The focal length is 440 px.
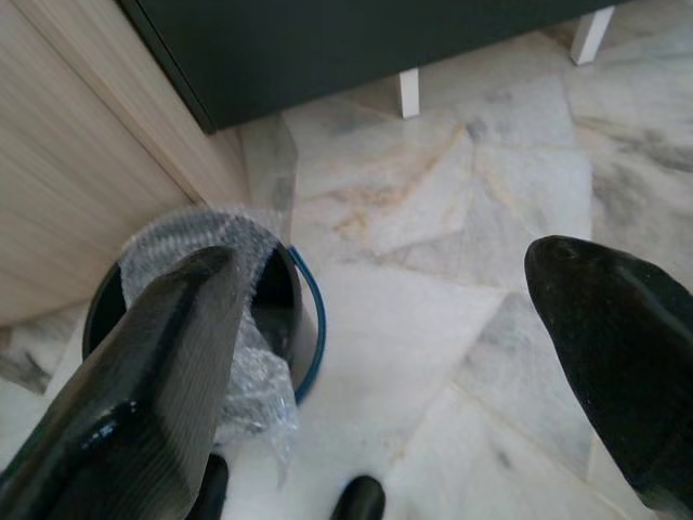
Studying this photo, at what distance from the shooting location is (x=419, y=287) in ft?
2.632

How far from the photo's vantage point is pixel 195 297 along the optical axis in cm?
7.2

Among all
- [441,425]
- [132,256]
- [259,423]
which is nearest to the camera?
[259,423]

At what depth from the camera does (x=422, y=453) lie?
0.691 meters

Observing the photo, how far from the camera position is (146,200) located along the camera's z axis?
23.40 inches

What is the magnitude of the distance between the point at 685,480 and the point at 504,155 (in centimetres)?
89.4

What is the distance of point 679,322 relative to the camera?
0.063 m

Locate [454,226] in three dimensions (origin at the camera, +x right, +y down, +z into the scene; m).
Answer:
(0.211, -0.051, 0.840)

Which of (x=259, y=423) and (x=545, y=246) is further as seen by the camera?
(x=259, y=423)

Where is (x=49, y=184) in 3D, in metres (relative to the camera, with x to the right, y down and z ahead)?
(-0.350, -0.082, 0.523)

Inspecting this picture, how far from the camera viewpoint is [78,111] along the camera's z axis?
0.448 m

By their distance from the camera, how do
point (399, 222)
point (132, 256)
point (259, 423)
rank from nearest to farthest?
point (259, 423)
point (132, 256)
point (399, 222)

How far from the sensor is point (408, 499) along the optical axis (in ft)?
2.193

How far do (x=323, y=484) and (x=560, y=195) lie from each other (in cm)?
66.8

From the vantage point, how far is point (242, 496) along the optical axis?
700 millimetres

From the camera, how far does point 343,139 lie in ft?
3.096

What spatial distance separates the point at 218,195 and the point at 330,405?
15.63 inches

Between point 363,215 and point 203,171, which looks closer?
point 203,171

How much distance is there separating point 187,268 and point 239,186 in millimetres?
819

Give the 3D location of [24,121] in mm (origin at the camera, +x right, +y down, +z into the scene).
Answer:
(-318, -132, 441)

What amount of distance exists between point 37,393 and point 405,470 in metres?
0.709

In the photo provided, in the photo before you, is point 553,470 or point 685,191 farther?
point 685,191

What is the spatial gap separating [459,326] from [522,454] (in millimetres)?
216
